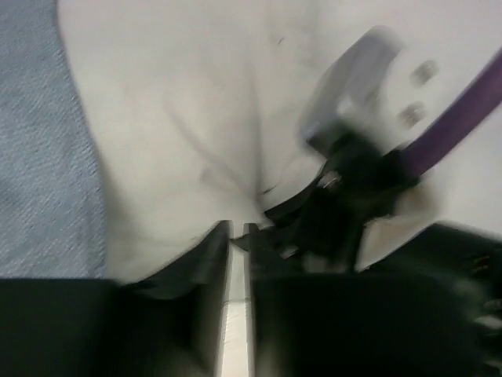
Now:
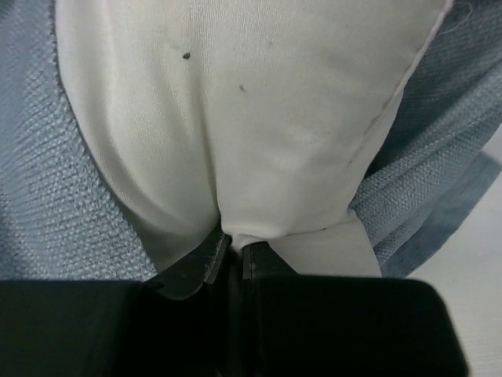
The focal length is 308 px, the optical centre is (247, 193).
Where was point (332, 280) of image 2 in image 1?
on the gripper
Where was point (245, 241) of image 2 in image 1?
moved
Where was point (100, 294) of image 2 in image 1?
on the gripper
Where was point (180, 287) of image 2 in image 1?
on the gripper
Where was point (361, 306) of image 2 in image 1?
on the gripper
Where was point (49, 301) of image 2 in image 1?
on the gripper
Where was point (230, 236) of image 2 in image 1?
moved
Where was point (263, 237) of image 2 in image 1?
moved
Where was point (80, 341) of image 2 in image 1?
on the gripper
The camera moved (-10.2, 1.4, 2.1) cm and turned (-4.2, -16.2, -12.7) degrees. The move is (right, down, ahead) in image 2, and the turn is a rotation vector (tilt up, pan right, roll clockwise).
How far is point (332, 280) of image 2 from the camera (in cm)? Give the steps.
In image 1: it moves with the camera, so can't triangulate
Depth ≈ 3.4 cm
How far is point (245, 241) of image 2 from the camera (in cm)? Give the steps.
In image 1: it moved, so can't triangulate
Depth ≈ 11.8 cm
